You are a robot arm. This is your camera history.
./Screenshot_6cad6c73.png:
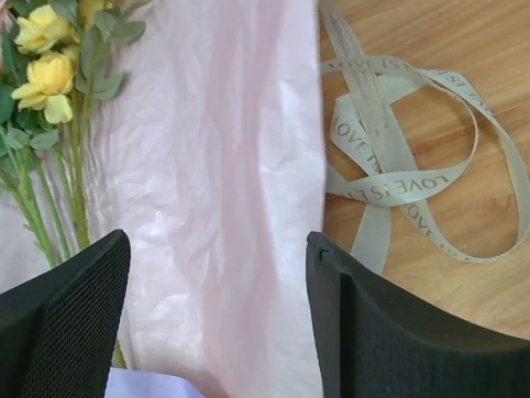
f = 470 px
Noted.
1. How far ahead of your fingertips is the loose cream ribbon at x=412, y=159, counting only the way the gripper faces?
Something like 0.14 m.
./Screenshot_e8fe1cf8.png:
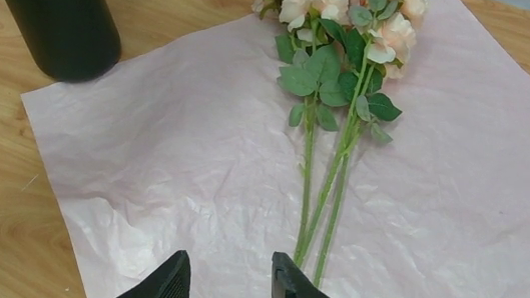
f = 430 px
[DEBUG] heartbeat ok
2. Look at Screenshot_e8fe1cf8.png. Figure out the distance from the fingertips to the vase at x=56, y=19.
I'd put it at 0.38 m.
